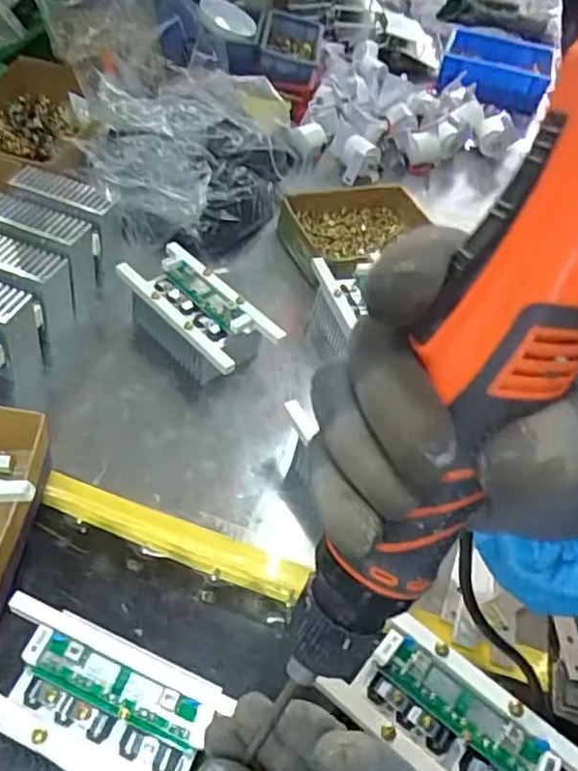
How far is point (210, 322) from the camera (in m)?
0.641
